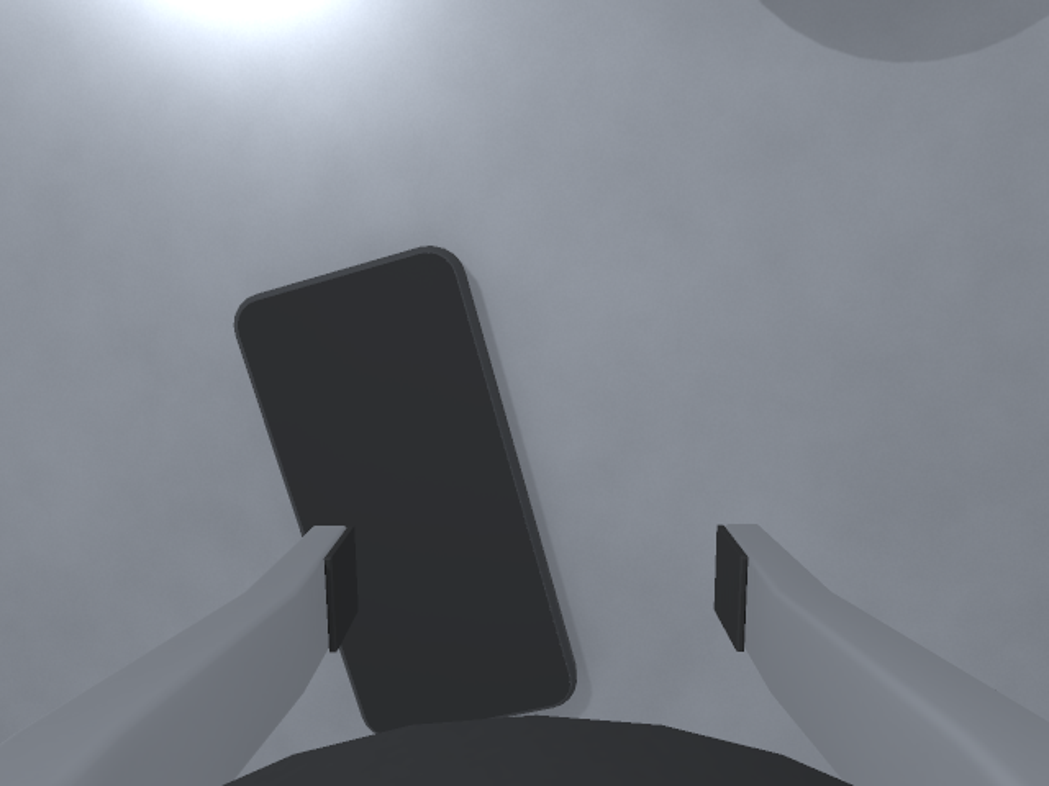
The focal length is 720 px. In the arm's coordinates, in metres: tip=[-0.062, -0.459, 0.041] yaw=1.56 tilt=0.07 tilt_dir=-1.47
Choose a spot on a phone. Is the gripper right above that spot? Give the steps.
Phone: pixel (413, 487)
Spot straight below the gripper: (554, 455)
Offset right in the picture ≈ -0.043 m
Offset up in the picture ≈ -0.007 m
Picture right, in the arm's axes = (cos(yaw), sin(yaw)) = (cos(1.56), sin(1.56)) = (0.011, 1.000)
Picture up, in the arm's axes = (-sin(yaw), cos(yaw)) = (-1.000, 0.011)
Move = offset right × picture right + offset up × picture up = -0.043 × (0.011, 1.000) + (-0.007) × (-1.000, 0.011) = (0.007, -0.043) m
Goal = tip + move = (-0.062, -0.459) + (0.007, -0.043) = (-0.055, -0.502) m
Length of the move = √(0.007² + (-0.043)²) = 0.044 m
Lined up (within 0.02 m)? 0.044 ≥ 0.02, so no
